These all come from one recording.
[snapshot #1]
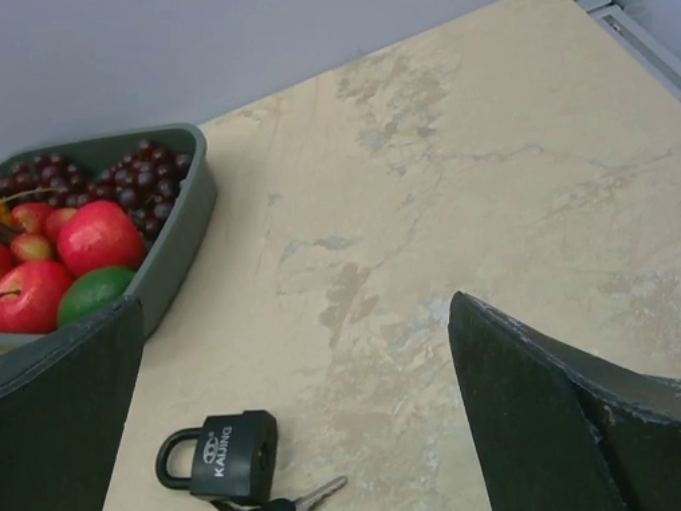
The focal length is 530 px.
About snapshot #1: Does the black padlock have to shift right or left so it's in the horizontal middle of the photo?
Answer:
right
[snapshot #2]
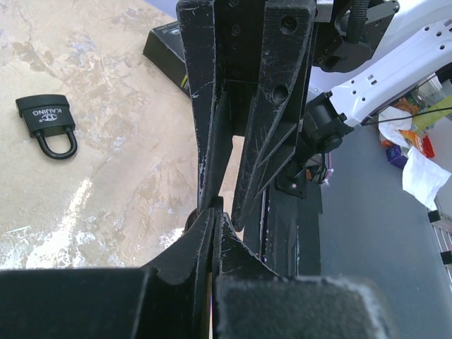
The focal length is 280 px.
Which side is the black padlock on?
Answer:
left
